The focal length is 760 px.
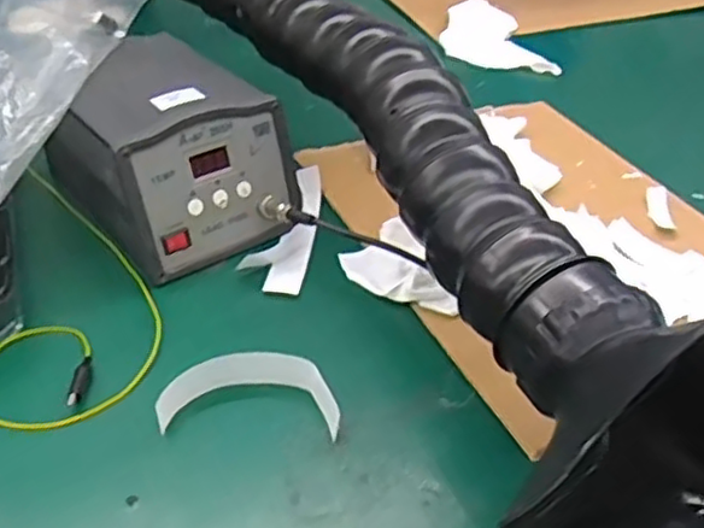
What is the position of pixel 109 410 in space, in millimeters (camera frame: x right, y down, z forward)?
(-140, 84, 439)

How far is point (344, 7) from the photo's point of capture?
0.589m

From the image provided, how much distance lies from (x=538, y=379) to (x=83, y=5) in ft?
1.448

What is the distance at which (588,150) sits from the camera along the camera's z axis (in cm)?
67.6

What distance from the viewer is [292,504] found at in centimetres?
39.4

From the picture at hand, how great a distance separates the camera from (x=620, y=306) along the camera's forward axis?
0.359m

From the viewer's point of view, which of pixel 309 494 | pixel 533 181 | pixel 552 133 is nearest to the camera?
pixel 309 494

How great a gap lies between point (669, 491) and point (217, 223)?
13.17 inches

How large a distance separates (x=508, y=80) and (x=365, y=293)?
40.0 cm

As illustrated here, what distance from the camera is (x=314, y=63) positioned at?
1.885 feet

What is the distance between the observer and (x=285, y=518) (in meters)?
0.388

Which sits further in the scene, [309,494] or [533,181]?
[533,181]

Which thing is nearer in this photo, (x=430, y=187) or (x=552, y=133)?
(x=430, y=187)

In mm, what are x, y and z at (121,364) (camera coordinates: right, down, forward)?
(-141, 61, 466)

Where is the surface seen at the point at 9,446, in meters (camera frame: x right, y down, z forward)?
(-0.188, 0.100, 0.420)

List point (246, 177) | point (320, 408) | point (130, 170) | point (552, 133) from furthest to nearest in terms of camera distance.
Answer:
point (552, 133), point (246, 177), point (130, 170), point (320, 408)

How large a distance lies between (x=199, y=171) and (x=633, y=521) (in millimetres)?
348

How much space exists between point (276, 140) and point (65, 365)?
8.36 inches

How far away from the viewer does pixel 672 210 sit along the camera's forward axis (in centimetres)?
60.5

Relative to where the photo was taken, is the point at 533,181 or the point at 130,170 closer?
the point at 130,170

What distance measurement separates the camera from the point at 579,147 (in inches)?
26.72

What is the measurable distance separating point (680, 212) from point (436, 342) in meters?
0.254

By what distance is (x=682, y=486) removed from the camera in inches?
15.47
